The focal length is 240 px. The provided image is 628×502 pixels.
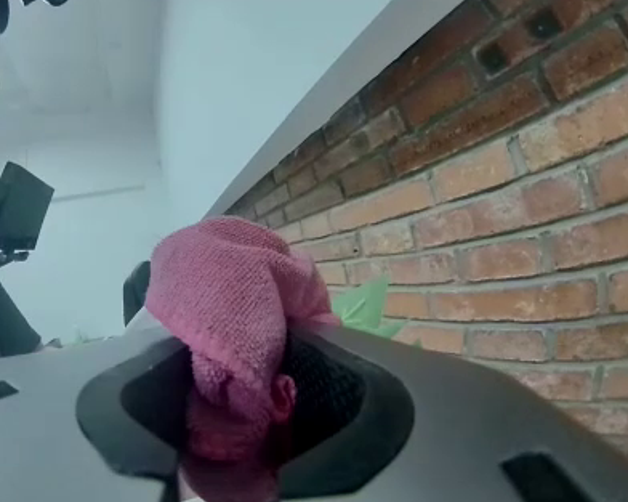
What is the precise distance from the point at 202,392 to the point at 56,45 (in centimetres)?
272.7

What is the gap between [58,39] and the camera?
75.1cm

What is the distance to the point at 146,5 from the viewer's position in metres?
0.92

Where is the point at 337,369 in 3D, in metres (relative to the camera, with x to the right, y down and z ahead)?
(0.009, 0.039, 0.081)

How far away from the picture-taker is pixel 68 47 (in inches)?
34.26

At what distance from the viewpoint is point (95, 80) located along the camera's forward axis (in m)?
1.37

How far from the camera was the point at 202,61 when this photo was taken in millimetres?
571

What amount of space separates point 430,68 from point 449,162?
14.0 centimetres

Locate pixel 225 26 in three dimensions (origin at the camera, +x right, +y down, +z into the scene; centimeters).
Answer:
(-18.7, -54.5, 40.5)

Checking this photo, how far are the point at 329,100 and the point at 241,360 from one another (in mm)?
384

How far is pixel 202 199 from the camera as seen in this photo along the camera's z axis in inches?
35.46

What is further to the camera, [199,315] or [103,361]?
[199,315]

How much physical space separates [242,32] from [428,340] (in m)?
0.70

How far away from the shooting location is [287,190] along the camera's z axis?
66.6 cm

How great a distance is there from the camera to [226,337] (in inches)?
3.14

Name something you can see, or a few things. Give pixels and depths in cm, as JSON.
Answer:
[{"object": "bunched pink terry cloth", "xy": [226, 294], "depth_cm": 8.2}]

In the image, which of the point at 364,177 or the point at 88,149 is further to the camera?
the point at 88,149
